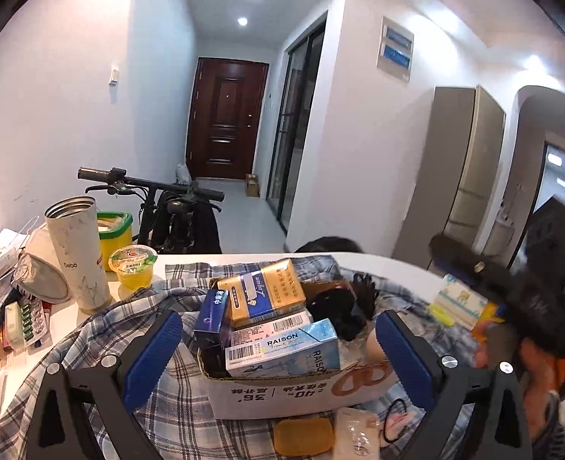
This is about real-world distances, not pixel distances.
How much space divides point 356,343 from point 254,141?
405.2cm

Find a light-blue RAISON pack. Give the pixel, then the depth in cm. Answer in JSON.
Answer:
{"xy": [284, 351], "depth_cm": 15.6}

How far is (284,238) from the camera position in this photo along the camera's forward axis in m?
2.346

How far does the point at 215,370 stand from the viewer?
16.0cm

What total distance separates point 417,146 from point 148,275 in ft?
6.521

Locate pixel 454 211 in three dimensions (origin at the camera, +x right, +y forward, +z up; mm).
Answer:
(1243, 1351, 152)

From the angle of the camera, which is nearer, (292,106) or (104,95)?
(104,95)

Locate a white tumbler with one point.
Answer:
(76, 253)

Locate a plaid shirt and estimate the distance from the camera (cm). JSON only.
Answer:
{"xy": [134, 318], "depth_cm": 26.1}

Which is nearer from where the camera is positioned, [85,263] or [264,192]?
[85,263]

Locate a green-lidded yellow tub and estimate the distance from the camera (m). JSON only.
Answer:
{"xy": [114, 234], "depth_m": 0.332}

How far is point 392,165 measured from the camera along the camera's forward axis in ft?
5.354

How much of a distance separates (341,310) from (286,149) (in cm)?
255.1

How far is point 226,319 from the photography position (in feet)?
0.603

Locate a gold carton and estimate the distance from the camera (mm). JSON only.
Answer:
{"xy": [264, 291], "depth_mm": 237}

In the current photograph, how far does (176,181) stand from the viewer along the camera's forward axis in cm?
307.9

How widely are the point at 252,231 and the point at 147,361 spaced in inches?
91.55

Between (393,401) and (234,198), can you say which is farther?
(234,198)

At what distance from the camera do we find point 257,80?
3385mm

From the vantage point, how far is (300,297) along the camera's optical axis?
229 mm

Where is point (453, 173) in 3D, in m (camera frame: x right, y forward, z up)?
(1.250, 1.341, 0.429)

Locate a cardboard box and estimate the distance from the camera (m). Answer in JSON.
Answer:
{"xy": [279, 395], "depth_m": 0.171}

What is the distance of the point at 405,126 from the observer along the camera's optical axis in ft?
4.943
